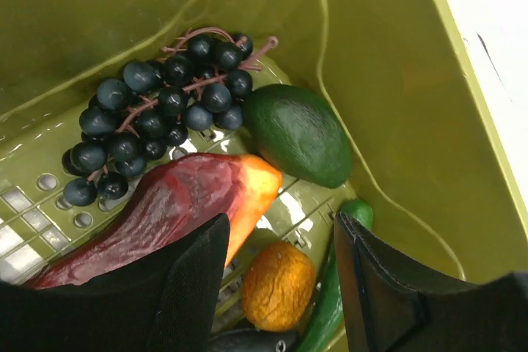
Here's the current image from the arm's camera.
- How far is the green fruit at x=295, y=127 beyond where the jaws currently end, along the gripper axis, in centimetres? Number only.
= 7.3
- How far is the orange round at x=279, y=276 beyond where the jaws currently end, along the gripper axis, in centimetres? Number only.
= 1.2
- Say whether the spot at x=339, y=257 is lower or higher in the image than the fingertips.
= lower
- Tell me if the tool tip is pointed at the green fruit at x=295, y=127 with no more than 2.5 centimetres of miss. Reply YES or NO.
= YES
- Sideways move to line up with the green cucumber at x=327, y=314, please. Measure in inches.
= right by 1.3
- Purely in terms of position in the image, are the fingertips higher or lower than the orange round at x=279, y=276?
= higher
